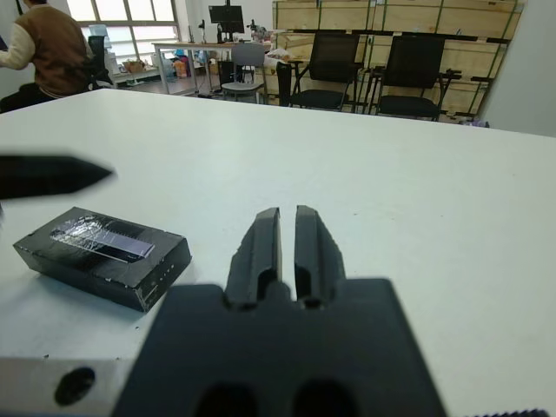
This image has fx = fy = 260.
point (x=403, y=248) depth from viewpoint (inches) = 9.5
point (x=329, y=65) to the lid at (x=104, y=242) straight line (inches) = 107.7
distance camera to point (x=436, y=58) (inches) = 83.5
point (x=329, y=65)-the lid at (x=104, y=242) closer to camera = lid at (x=104, y=242)
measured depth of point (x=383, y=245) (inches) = 9.5
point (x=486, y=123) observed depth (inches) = 89.5
